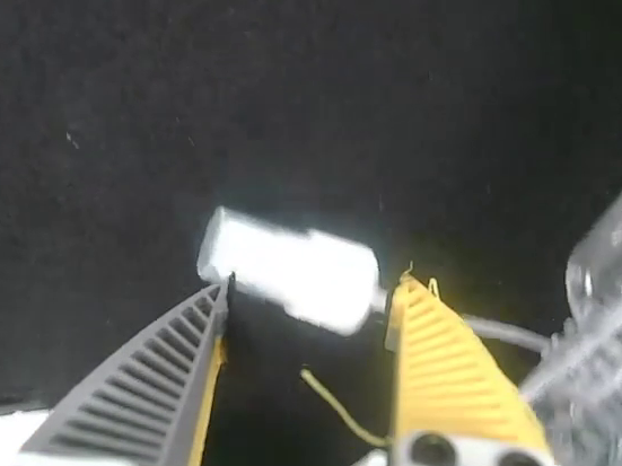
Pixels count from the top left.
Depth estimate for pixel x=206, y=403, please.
Its depth is about 4.1 in.
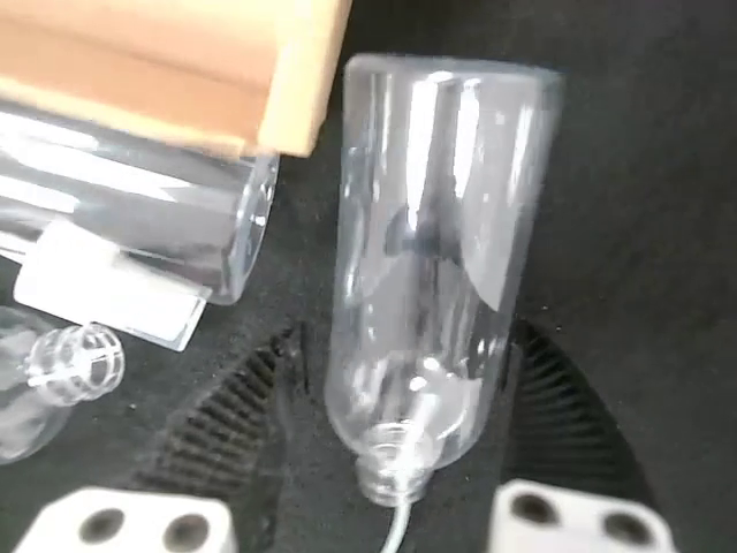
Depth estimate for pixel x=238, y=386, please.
Its depth is about 4.0 in.
